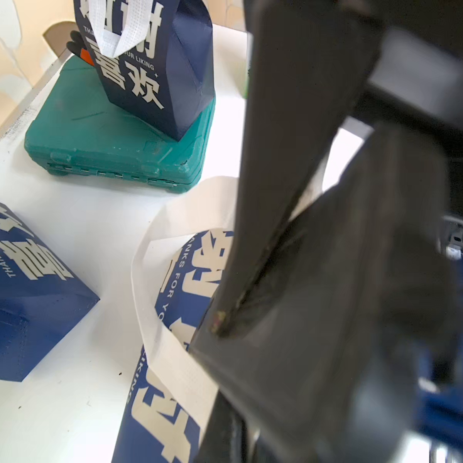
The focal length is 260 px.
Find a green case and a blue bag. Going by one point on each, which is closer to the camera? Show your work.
Green case: at (83, 137), depth ≈ 35.7 cm
Blue bag: at (157, 81), depth ≈ 28.5 cm
Depths: 28.5 < 35.7
Answer: blue bag
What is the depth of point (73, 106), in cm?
37.4
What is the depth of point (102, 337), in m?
0.318
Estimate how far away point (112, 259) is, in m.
0.353
